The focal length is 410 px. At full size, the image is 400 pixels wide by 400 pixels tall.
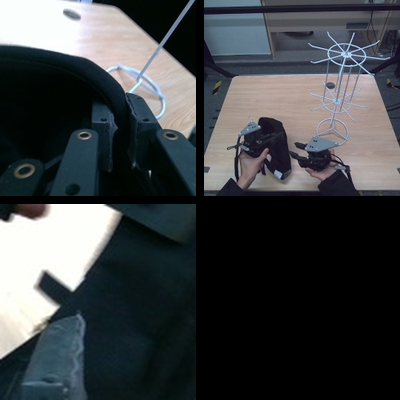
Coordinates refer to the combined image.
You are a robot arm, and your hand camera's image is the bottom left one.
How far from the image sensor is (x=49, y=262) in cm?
36.7

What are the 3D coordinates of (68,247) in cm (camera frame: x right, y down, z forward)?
(-2.7, -5.0, 38.3)

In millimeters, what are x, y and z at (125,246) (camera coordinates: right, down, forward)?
(12, -23, 168)

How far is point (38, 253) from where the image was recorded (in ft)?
1.246

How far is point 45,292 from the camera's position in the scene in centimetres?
28.7

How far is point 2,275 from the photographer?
1.175 ft

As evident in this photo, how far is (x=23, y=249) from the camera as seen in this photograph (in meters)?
0.388

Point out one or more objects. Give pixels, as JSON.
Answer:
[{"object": "cap", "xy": [181, 287]}]

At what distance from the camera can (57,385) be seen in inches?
2.83

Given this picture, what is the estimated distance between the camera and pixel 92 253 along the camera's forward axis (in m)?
0.372

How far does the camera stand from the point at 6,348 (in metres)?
0.286
